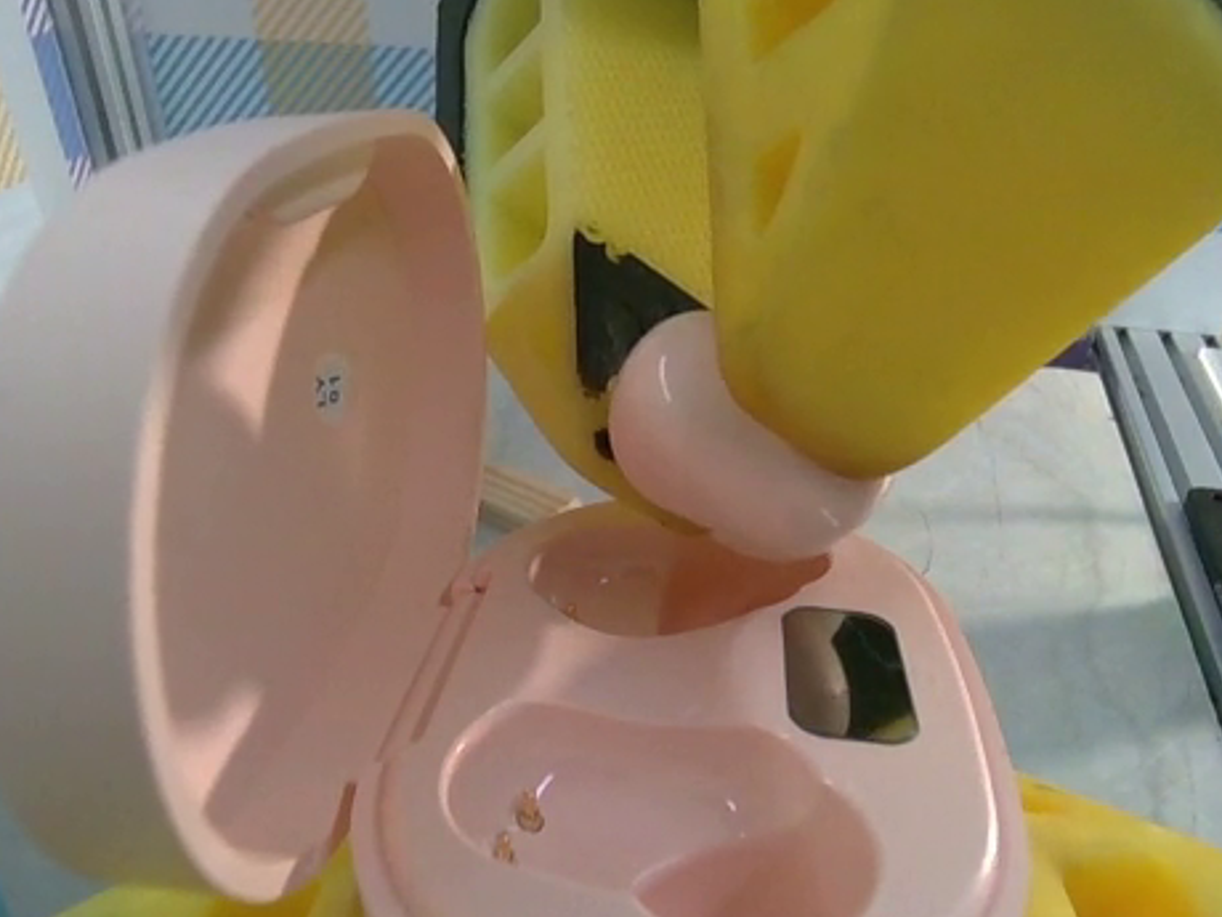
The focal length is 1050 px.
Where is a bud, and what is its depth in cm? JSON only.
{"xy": [718, 450], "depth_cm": 6.9}
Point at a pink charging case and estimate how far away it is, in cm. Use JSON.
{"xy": [731, 862], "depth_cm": 6.8}
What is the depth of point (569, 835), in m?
0.068
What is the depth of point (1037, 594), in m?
0.486
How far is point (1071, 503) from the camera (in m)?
0.550
